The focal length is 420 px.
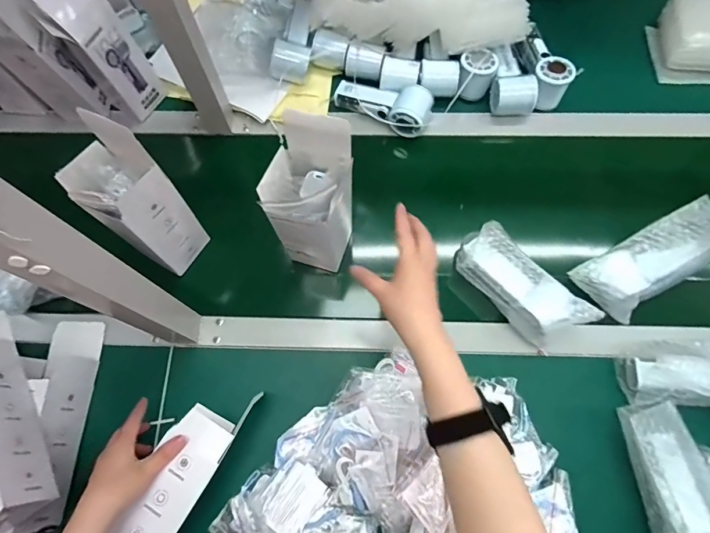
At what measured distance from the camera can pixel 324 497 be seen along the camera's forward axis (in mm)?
492

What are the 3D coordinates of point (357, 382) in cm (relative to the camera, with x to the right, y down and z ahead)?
(0.2, 14.4, 53.0)

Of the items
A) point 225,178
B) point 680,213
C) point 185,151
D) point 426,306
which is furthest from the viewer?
point 225,178

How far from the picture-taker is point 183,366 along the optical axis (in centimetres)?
56.6

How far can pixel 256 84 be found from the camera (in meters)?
0.681

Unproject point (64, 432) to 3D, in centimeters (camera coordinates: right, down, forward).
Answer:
(-35.1, 19.9, 50.7)

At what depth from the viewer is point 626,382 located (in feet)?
1.796

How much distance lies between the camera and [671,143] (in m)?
0.681

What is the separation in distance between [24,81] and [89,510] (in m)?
0.599

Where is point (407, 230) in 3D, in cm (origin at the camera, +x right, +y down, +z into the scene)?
(5.4, -3.8, 44.2)

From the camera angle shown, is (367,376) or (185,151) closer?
(367,376)

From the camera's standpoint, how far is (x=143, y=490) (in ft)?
1.395

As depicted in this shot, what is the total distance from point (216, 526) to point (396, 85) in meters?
0.653

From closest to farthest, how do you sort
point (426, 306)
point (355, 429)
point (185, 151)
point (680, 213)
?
point (426, 306), point (355, 429), point (680, 213), point (185, 151)

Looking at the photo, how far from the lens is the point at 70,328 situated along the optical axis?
1.887ft

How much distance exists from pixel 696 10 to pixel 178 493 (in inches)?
40.29

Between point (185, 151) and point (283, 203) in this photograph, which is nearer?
point (283, 203)

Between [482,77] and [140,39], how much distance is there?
0.583m

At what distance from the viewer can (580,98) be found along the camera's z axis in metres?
0.870

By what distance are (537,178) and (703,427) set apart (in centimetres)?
43.6

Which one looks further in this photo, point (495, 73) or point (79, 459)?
point (495, 73)

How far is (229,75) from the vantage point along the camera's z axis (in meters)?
0.665

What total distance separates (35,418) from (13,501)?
10.5 cm
